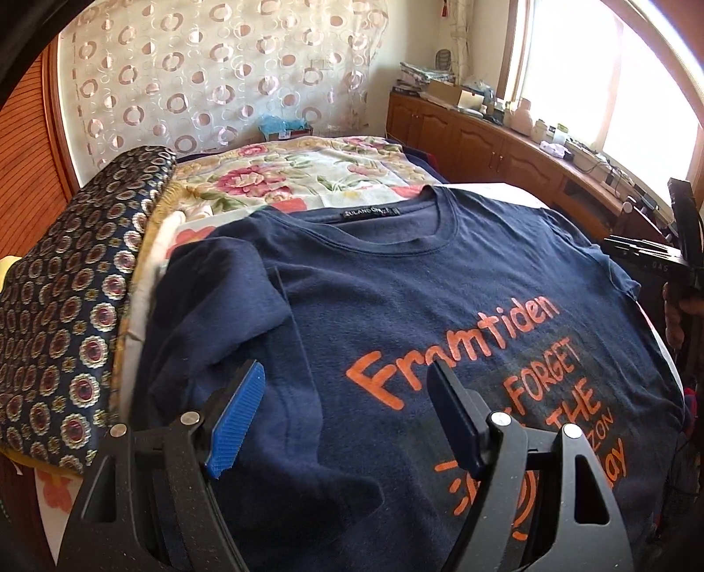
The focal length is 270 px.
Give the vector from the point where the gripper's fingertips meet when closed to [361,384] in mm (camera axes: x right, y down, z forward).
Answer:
(9, 14, 14)

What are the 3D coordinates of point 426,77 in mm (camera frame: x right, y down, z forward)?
(556, -1503, 1357)

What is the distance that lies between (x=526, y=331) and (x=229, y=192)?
0.888 meters

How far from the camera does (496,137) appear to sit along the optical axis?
3.638 ft

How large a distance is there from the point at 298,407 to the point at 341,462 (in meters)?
0.036

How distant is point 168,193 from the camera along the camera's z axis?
8.10 inches

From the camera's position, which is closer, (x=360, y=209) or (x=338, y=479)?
(x=338, y=479)

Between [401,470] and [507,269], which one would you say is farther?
[507,269]

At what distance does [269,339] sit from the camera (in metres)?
0.154

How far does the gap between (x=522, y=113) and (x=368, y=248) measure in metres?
1.718

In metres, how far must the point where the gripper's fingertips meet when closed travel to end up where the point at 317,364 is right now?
0.025

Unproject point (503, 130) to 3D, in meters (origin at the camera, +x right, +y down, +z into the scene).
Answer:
(0.841, -0.880, 1.067)

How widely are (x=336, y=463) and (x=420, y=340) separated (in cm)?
9.1

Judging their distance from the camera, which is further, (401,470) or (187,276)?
(187,276)

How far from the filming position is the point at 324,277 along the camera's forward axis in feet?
0.621

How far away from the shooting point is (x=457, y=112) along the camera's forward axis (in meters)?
1.266

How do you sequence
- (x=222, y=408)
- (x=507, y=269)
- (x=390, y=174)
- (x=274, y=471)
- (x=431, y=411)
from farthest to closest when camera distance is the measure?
(x=390, y=174)
(x=507, y=269)
(x=431, y=411)
(x=274, y=471)
(x=222, y=408)

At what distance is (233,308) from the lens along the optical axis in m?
0.125

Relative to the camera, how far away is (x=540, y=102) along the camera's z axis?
3.408 ft

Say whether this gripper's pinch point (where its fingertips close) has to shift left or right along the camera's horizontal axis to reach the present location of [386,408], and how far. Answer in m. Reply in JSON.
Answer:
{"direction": "right", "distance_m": 0.022}

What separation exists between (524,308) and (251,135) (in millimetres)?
1953

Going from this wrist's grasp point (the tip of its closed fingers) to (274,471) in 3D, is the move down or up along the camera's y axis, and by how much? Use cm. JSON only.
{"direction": "down", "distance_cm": 4.0}

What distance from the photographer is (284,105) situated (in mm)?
1514

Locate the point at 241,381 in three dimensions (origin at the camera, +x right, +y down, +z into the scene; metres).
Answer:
(-0.038, 0.031, 0.090)

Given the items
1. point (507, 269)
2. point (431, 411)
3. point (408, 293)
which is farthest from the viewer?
point (507, 269)

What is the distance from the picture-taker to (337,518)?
0.086m

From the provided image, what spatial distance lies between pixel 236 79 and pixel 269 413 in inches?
76.97
